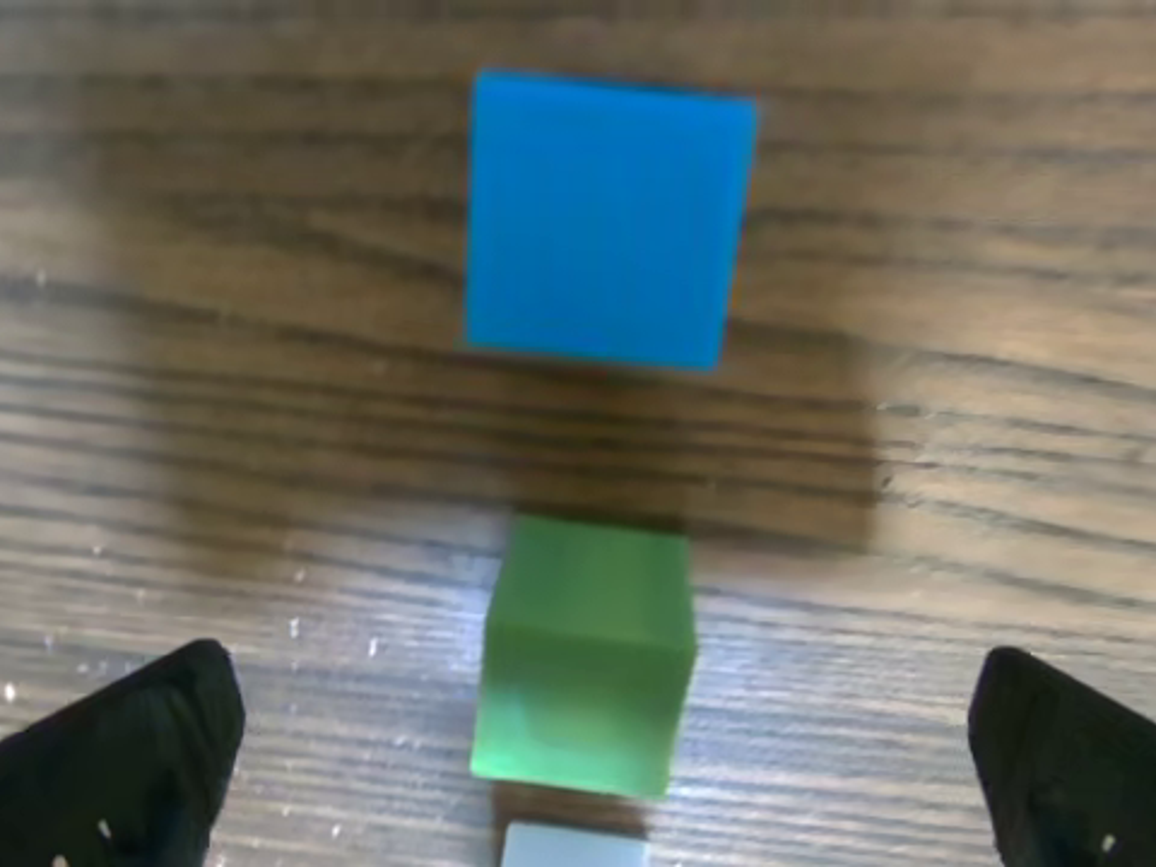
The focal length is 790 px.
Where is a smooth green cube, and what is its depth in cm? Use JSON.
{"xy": [588, 656], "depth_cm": 9.6}
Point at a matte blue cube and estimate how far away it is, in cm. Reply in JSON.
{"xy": [608, 220], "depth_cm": 7.7}
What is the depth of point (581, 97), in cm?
7.3
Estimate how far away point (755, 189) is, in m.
0.099
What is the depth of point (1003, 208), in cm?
9.9
